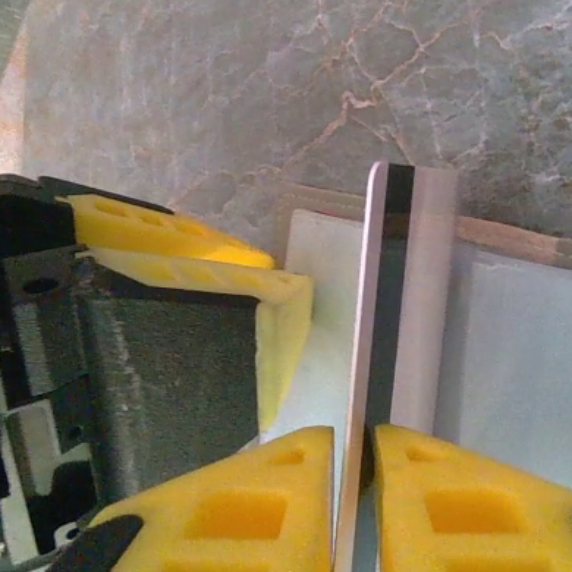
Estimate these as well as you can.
What lateral and vertical jog brings the TCP onto the line toward the dark credit card at x=377, y=272? (in millimeters) Reply in plain English. Centering the claw on the dark credit card at x=377, y=272 means moving it 4 millimetres right and 23 millimetres up.
